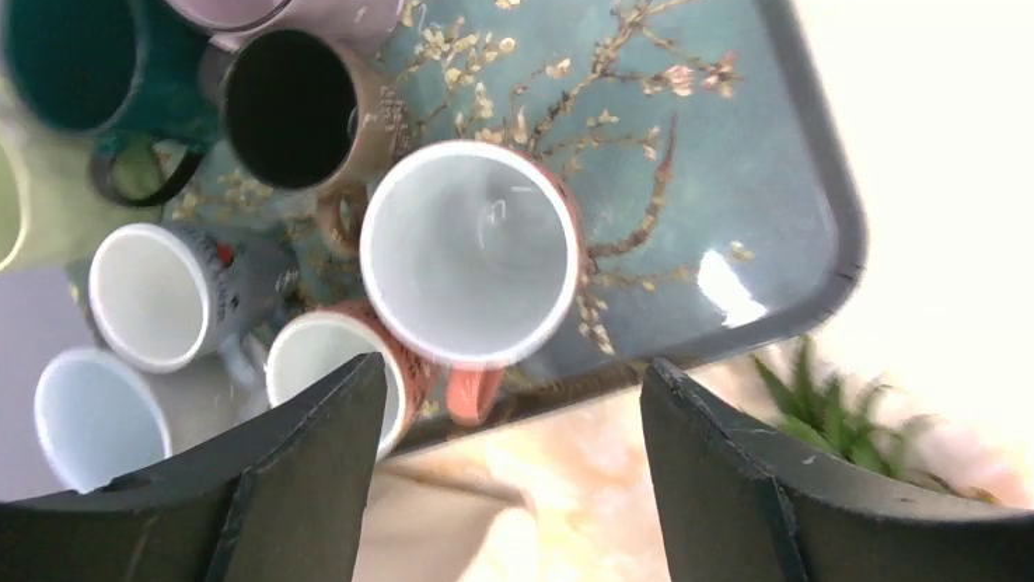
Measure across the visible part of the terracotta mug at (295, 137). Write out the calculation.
Physical span ≈ 6.8 cm
Edges: (257, 179), (365, 63)
Apparent span = √((365 − 257)² + (179 − 63)²) = 158 px
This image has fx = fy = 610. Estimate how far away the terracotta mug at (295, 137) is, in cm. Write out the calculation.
Distance = focal length × physical span ÷ apparent span = 610 × 6.8 ÷ 158 = 26.3 cm
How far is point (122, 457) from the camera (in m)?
0.308
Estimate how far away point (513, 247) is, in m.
0.320
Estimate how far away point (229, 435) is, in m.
0.094
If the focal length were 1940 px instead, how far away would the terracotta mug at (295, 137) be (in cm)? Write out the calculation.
Distance = focal length × physical span ÷ apparent span = 1940 × 6.8 ÷ 158 = 83.5 cm
